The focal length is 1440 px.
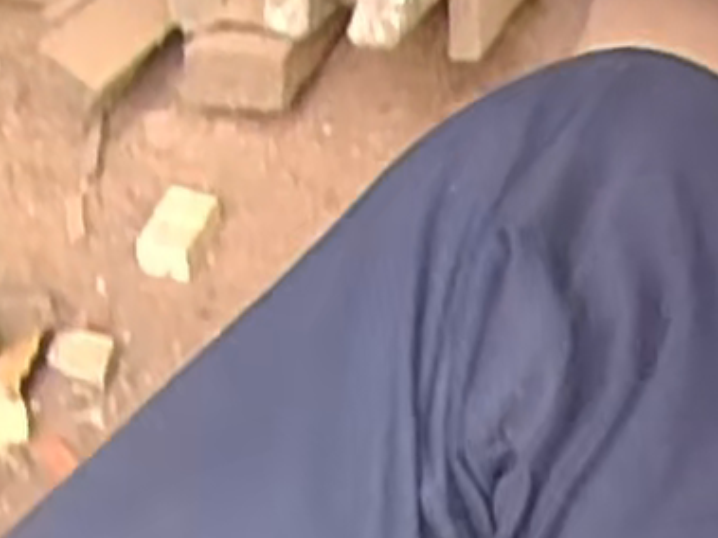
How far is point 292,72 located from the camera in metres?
1.09

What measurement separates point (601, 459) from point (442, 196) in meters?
0.09

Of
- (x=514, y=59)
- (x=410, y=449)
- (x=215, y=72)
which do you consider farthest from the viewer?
(x=514, y=59)

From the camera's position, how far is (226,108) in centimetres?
111.7

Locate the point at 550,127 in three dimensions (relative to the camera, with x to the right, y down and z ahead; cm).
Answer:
(5.4, -4.0, 41.6)

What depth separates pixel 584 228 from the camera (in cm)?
40.4

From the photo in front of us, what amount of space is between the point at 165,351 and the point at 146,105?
246 mm

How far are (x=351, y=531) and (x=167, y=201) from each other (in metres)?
0.64

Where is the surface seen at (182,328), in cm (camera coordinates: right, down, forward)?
(-12.4, 4.2, 100.8)

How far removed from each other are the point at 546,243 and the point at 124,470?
16.2 cm

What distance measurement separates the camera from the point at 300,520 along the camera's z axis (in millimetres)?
431

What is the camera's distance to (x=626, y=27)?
1.30 metres

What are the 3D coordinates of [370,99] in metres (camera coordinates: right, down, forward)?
(0.009, -0.134, 1.146)

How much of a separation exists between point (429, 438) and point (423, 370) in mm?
20

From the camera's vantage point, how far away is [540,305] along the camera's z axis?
400 mm

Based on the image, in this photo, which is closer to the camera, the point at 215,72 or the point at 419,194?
the point at 419,194

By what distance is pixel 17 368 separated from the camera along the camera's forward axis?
2.965 ft

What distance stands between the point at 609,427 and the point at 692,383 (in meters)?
0.03

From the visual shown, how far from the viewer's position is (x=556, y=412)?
397mm

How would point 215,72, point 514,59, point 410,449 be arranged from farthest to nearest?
point 514,59
point 215,72
point 410,449

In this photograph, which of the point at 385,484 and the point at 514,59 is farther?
the point at 514,59

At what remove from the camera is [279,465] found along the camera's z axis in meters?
0.44
